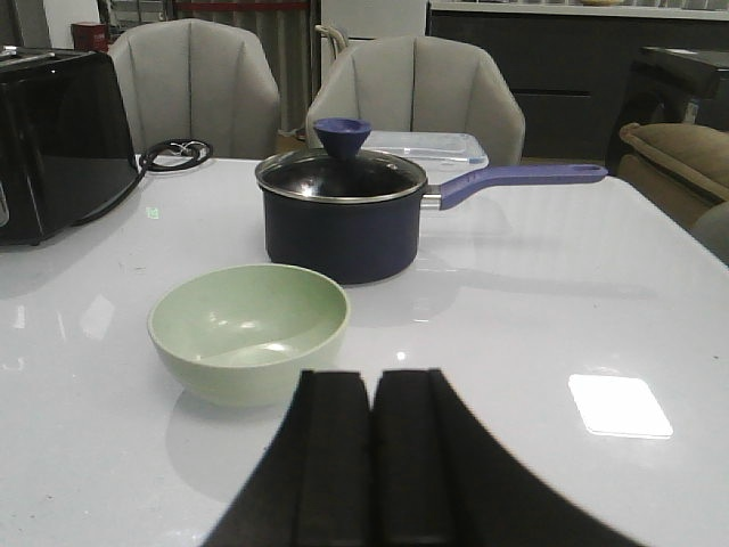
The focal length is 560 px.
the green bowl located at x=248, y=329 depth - 47.2 cm
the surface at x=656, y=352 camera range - 45.8 cm
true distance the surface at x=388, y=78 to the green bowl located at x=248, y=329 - 112.3 cm
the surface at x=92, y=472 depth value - 33.1 cm
